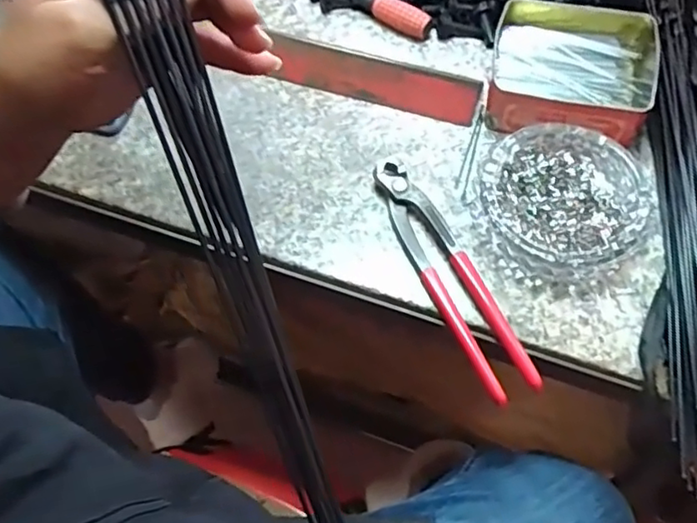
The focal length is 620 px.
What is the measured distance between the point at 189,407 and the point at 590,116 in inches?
27.36

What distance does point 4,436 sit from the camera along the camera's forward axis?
1.026 feet

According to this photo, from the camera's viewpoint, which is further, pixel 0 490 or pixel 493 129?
pixel 493 129

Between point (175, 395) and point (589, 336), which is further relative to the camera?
point (175, 395)

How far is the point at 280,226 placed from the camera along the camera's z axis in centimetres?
48.6

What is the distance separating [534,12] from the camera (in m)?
0.529

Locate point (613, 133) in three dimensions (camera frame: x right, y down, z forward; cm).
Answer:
(20.6, -10.0, 48.5)

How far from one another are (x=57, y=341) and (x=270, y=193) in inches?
10.95

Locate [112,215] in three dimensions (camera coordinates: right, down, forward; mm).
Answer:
(-190, -37, 500)

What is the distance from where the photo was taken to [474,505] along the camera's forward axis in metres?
0.487

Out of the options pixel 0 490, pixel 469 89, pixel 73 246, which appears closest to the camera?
pixel 0 490

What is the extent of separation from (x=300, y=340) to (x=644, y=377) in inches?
31.38

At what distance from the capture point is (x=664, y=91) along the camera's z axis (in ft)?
1.546

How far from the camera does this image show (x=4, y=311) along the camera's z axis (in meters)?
0.588

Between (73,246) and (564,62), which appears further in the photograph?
(73,246)

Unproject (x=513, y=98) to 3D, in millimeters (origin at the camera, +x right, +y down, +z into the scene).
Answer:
(129, -127, 486)

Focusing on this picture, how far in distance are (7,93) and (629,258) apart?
41.2 cm

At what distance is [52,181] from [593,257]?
16.72 inches

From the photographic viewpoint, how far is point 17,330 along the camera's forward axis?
58.1cm

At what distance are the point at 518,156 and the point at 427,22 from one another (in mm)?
165

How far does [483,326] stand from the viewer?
1.466 ft

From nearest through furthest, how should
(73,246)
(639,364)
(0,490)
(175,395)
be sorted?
(0,490)
(639,364)
(175,395)
(73,246)

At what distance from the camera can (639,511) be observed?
100.5 centimetres
